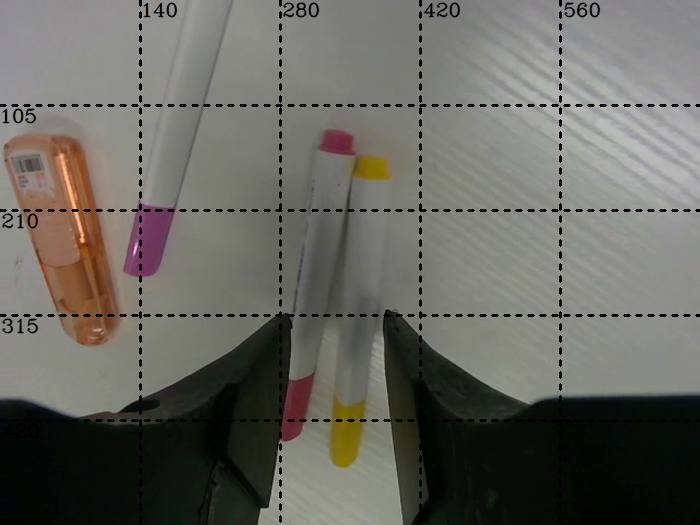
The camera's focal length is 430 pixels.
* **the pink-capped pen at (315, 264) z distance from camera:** 16 cm
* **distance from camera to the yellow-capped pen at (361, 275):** 16 cm
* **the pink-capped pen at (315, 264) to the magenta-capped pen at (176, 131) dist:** 7 cm
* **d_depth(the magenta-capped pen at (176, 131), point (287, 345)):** 2 cm
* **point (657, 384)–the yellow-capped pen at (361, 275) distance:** 11 cm
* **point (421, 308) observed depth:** 16 cm
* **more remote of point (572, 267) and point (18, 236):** point (18, 236)
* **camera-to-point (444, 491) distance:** 6 cm
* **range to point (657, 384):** 16 cm
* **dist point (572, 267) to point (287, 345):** 10 cm
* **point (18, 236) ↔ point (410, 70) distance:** 17 cm
